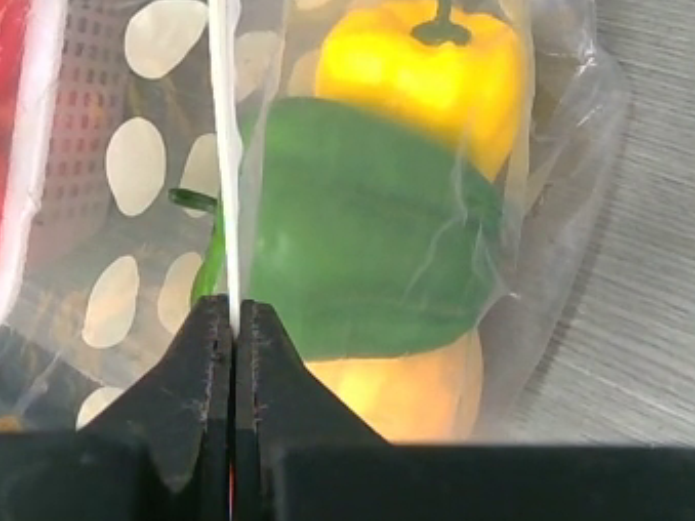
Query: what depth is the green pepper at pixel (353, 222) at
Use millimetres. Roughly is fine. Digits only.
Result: 235
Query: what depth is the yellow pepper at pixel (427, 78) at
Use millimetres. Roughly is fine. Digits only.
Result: 256
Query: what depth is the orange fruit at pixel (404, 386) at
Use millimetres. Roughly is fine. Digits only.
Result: 271
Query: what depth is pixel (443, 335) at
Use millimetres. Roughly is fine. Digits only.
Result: 262
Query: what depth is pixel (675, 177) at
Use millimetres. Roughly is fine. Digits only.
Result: 307
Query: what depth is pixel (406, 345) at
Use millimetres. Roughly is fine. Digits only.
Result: 256
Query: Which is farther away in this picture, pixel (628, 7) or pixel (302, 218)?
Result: pixel (628, 7)
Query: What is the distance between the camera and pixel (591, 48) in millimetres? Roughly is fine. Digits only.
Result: 312
